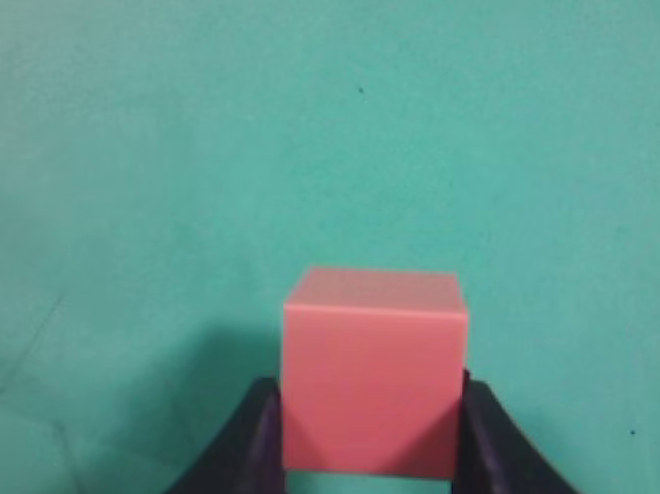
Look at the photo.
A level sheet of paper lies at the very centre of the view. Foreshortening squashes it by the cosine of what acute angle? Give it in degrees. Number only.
8
